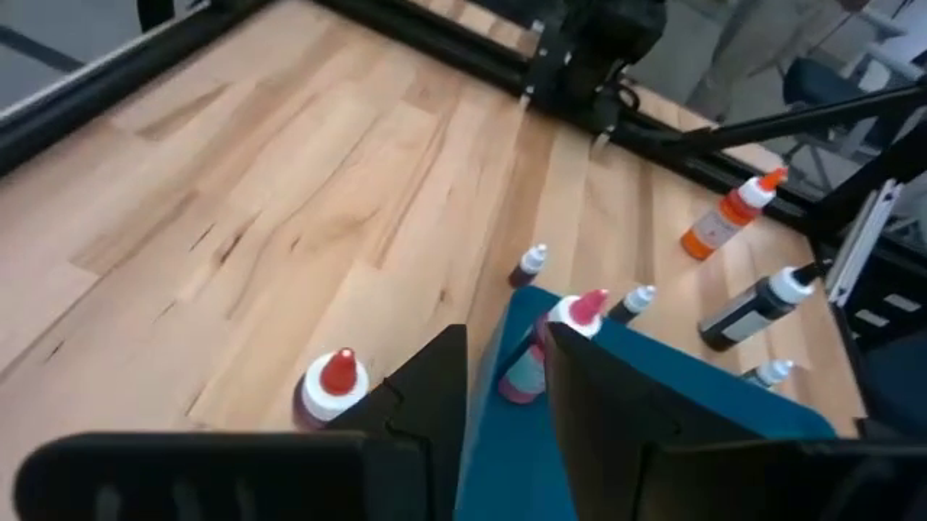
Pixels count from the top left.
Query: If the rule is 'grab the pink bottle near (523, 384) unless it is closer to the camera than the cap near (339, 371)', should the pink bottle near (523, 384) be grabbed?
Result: yes
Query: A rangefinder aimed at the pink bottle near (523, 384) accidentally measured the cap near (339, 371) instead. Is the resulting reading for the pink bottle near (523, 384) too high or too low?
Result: too low
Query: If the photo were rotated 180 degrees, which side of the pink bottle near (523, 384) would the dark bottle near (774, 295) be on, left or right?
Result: left
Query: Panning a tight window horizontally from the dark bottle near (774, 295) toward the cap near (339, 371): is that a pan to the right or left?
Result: left
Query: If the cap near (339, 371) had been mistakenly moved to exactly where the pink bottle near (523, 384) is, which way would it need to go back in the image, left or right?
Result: left
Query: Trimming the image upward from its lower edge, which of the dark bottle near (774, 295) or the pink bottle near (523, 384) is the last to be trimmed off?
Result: the dark bottle
